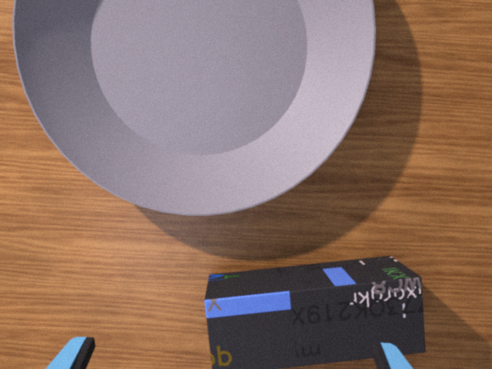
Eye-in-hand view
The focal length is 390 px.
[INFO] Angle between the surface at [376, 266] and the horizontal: 90 deg
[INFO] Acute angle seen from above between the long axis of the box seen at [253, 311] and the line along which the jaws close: 7 deg
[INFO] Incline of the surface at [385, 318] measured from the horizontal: 0 deg
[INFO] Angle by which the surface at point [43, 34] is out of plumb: 57 deg
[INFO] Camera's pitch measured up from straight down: 6 deg
